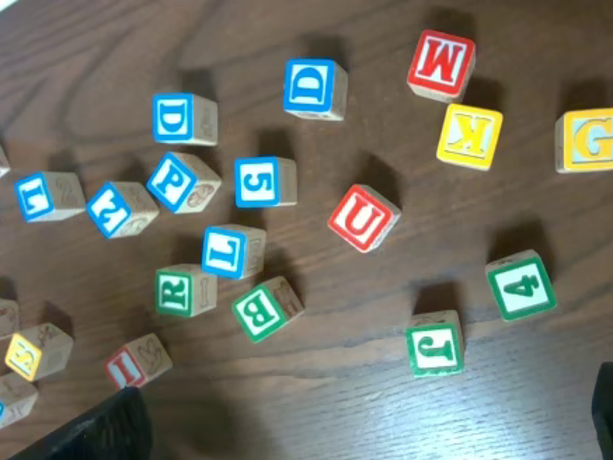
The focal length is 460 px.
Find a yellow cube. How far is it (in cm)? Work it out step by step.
Pixel: (591, 131)
Edge pixels: (591, 110), (591, 170)
Apparent span = 170 - 110 = 60 px
Physical span ~ 3.0 cm
Depth = focal length * physical span / apparent span = 460 * 3.0 / 60 = 23.0 cm
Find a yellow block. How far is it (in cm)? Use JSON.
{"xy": [23, 355], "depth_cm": 35.2}
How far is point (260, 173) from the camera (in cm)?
28.1
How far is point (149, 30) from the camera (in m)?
0.325
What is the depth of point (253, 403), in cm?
33.7
